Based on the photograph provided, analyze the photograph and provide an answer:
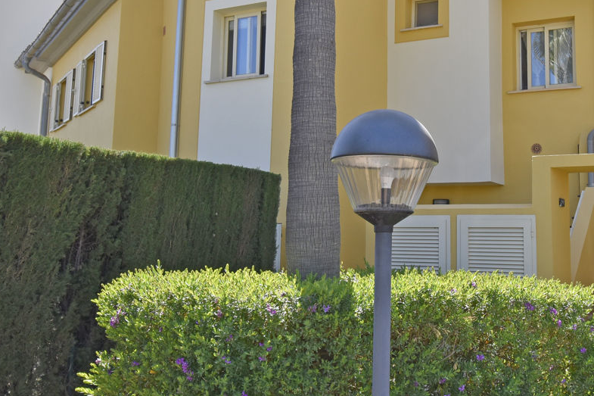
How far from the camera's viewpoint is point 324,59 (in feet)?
20.5

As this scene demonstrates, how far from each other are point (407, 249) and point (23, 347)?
4.53 meters

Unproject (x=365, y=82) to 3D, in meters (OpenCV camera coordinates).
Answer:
(1.15, -1.93, 11.73)

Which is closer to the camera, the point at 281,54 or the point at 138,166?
the point at 138,166

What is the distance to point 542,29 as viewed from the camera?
39.8ft

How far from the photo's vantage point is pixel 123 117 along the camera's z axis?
39.8 feet

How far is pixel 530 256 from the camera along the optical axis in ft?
26.6

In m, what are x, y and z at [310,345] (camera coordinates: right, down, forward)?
(0.10, 0.95, 4.75)

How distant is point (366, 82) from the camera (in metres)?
11.8

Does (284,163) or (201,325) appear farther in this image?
(284,163)

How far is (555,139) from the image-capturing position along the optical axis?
11.6 metres

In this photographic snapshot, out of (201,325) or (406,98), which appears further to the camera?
(406,98)

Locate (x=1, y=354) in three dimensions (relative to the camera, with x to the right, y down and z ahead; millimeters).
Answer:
(-2380, 1258, 6296)

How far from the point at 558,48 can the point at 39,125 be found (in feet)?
48.9

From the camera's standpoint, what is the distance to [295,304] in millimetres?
4799

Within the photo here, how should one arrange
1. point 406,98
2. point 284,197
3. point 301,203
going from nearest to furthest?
point 301,203, point 284,197, point 406,98

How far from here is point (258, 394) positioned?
4638mm

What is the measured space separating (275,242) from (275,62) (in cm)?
284

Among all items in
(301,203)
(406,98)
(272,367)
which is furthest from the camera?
(406,98)

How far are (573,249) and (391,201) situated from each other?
20.4ft

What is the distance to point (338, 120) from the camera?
11.0 meters

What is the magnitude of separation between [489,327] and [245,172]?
14.3ft

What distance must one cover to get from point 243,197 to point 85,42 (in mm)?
8365
